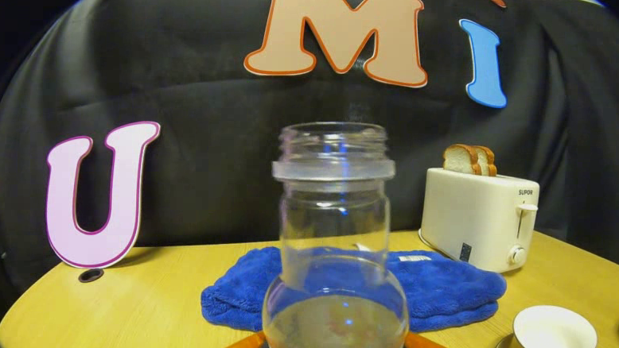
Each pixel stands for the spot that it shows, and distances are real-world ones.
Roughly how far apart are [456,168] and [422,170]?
0.110 m

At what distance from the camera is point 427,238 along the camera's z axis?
41.6 centimetres

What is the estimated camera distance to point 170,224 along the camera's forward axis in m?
0.424

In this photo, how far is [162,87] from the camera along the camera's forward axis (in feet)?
1.250

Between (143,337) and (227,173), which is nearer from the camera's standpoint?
(143,337)

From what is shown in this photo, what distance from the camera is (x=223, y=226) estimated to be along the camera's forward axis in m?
0.441

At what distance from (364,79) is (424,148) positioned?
0.640 ft

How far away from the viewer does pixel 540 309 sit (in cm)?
11.6

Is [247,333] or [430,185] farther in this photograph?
[430,185]

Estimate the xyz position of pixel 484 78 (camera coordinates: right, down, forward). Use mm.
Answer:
(403, -292, 470)

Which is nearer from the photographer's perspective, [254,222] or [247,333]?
[247,333]

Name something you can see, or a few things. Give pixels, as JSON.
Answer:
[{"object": "water bottle", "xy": [336, 280]}]

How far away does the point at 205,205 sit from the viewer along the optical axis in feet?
1.409

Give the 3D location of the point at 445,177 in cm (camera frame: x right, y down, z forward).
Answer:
(22.0, -0.1, 37.6)

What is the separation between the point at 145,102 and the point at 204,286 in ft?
1.217

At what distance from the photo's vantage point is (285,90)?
418 mm

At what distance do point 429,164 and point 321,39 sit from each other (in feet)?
1.145

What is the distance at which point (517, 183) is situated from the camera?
25.3 cm
